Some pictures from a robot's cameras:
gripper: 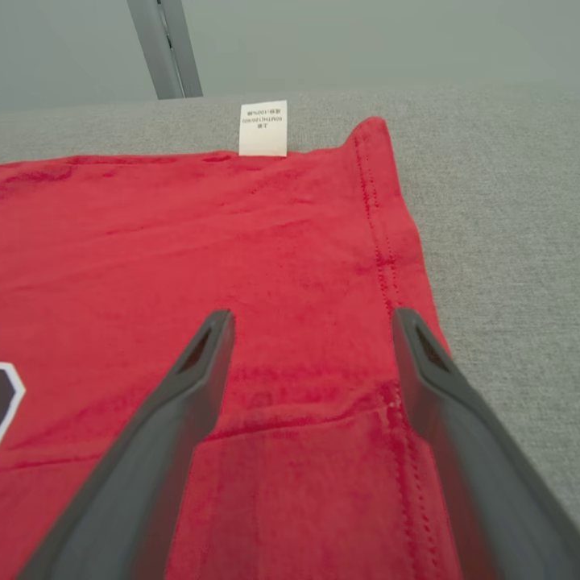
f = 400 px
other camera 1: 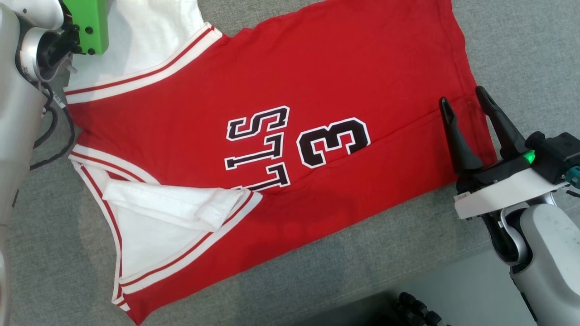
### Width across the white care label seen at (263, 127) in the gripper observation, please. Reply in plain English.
The breadth of the white care label seen at (263, 127) in the gripper observation is about 2.6 cm.

